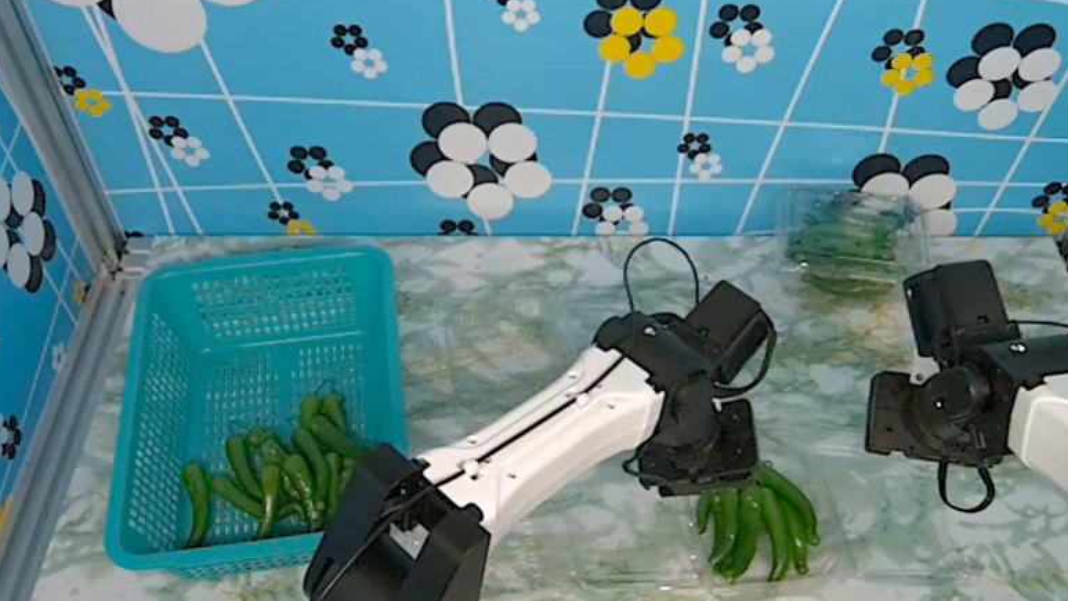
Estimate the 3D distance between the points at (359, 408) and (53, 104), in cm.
46.0
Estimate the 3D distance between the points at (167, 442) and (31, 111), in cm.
38.9
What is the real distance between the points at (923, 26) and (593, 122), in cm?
35.7
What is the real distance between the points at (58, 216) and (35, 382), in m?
0.196
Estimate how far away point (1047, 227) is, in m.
1.249
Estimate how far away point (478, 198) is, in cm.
122.9
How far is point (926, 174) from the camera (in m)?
1.197
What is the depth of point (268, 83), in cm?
109.7
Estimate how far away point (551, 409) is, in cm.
65.1
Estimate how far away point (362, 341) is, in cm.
113.1
